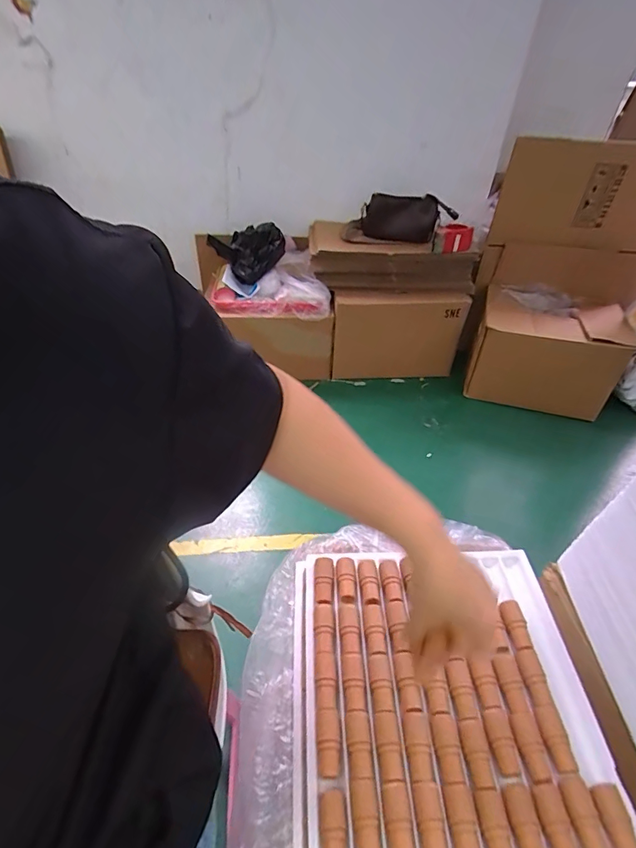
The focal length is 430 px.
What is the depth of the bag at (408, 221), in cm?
144.5
